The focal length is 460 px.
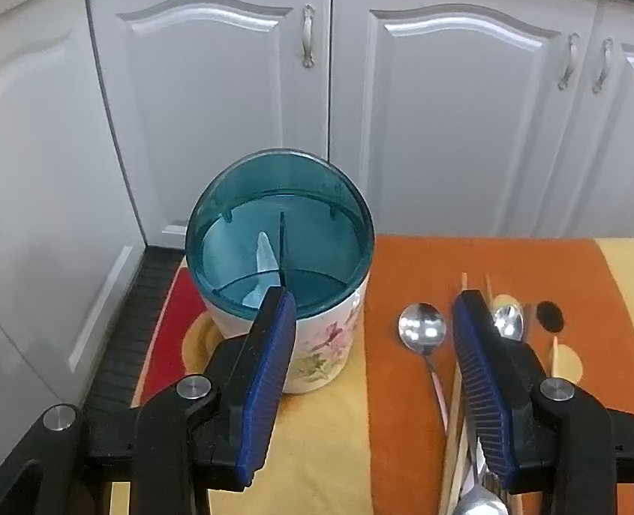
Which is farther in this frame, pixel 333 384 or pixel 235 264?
pixel 333 384

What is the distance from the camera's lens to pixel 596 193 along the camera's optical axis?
33.17 inches

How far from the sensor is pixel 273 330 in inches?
4.19

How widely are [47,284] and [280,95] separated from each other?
532 millimetres

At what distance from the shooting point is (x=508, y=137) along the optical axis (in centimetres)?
78.0

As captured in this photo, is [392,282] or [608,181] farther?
[608,181]

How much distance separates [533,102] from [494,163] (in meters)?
0.146

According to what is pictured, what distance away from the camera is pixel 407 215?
0.945m

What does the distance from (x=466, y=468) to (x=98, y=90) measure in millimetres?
866

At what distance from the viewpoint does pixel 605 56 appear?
2.064 ft

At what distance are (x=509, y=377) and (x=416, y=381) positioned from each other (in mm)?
279

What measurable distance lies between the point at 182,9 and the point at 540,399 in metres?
0.790

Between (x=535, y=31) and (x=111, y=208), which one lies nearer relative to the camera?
(x=535, y=31)

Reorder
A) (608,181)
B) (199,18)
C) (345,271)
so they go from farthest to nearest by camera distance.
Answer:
(608,181), (199,18), (345,271)

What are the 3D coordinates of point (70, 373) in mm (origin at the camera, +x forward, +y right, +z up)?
(782, -475, -235)

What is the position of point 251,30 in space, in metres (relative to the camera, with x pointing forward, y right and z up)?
(0.694, -0.116, 0.369)

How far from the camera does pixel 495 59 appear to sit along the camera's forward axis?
2.219 feet

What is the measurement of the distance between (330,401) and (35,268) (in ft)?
1.920

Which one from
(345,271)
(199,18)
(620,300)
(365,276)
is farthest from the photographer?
(199,18)

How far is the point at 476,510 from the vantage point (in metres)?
0.258

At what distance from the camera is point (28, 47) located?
1.821 ft

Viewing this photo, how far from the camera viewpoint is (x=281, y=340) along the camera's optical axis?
110 mm

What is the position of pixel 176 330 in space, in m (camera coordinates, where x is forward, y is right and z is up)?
(0.391, -0.123, -0.066)
